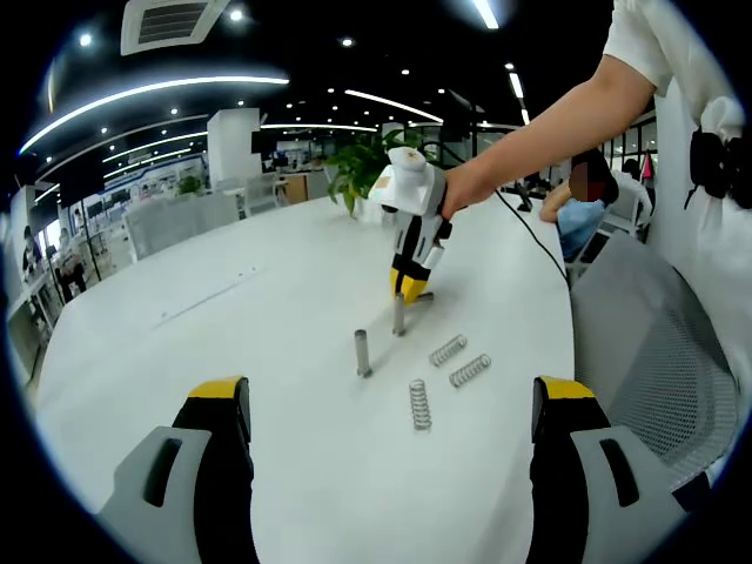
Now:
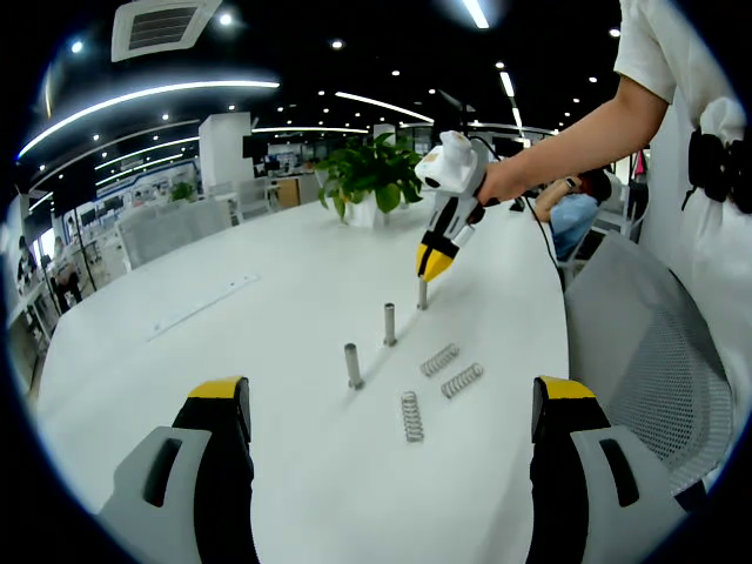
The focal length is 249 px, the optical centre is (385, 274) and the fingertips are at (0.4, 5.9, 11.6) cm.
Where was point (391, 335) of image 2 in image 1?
[400, 325]
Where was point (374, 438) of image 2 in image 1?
[381, 426]
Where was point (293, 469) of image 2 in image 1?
[297, 459]
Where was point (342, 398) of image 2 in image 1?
[350, 387]
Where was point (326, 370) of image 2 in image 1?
[333, 359]
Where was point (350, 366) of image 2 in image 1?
[360, 352]
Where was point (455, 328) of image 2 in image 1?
[461, 322]
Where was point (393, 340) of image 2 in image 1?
[401, 330]
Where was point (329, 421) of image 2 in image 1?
[336, 409]
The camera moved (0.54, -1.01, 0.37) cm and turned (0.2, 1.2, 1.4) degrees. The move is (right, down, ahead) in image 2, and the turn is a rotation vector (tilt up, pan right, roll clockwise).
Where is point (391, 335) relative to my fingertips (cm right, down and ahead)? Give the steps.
In image 1: (400, 325)
Lens distortion: small
Corrected for the turn = (400, 325) rotated by (-0.2, -1.2, -1.4) degrees = (396, 326)
Shift in y = 326 - 335 = -9 px, too small to triangulate
Depth by eye ≈ 30.5 cm
Right of the camera = (x - centre x) · depth / focal length = (391 - 385) · 30.5 / 249 = 0.7 cm
Down from the camera = (y - centre y) · depth / focal length = (335 - 274) · 30.5 / 249 = 7.5 cm
From the fingertips = (right, down, depth) - fingertips = (0.7, 7.5, 30.5) - (0.4, 5.9, 11.6) = (0.3, 1.6, 18.9) cm
Between the fingers? no
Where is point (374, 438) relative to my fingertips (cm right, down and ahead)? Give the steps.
In image 1: (381, 426)
Lens distortion: too large to triangulate
Depth by eye ≈ 19.2 cm
Right of the camera ≈ -1.1 cm
Down from the camera ≈ 15.1 cm
From the fingertips = (right, down, depth) - fingertips = (-1.1, 15.1, 19.2) - (0.4, 5.9, 11.6) = (-1.5, 9.2, 7.6) cm
Between the fingers? no
